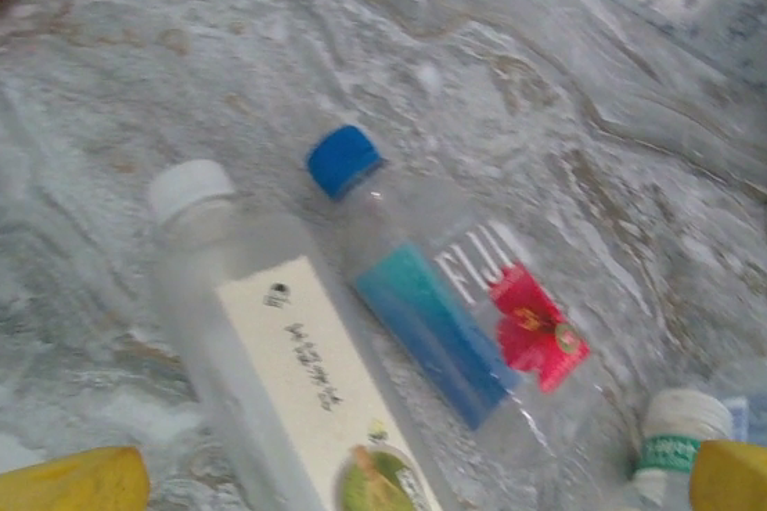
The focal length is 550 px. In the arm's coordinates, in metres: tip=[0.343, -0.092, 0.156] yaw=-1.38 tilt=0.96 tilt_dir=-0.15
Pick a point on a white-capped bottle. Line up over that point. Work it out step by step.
White-capped bottle: pixel (321, 416)
Where the gripper would land: (298, 495)
Gap right in the image ≈ 0.005 m
Gap up in the image ≈ 0.024 m
Image right, in the arm's axes = (cos(yaw), sin(yaw)) = (cos(-1.38), sin(-1.38)) = (0.190, -0.982)
Image up, in the arm's axes = (-sin(yaw), cos(yaw)) = (0.982, 0.190)
Move = gap right × image right + gap up × image up = 0.005 × (0.190, -0.982) + 0.024 × (0.982, 0.190) = (0.025, 0.000) m
Target = tip + move = (0.343, -0.092) + (0.025, 0.000) = (0.368, -0.092) m
Length of the move = √(0.025² + 0.000²) = 0.025 m
Lined up before the move (within 0.02 m)? 0.025 ≥ 0.02, so no
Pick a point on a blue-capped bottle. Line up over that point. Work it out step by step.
Blue-capped bottle: pixel (422, 305)
Where the gripper would land: (298, 495)
Gap right in the image ≈ 0.047 m
Gap up in the image ≈ 0.071 m
Image right, in the arm's axes = (cos(yaw), sin(yaw)) = (cos(-1.38), sin(-1.38)) = (0.190, -0.982)
Image up, in the arm's axes = (-sin(yaw), cos(yaw)) = (0.982, 0.190)
Move = gap right × image right + gap up × image up = 0.047 × (0.190, -0.982) + 0.071 × (0.982, 0.190) = (0.079, -0.033) m
Target = tip + move = (0.343, -0.092) + (0.079, -0.033) = (0.422, -0.125) m
Length of the move = √(0.079² + (-0.033)²) = 0.086 m
Lined up before the move (within 0.02 m)? 0.086 ≥ 0.02, so no
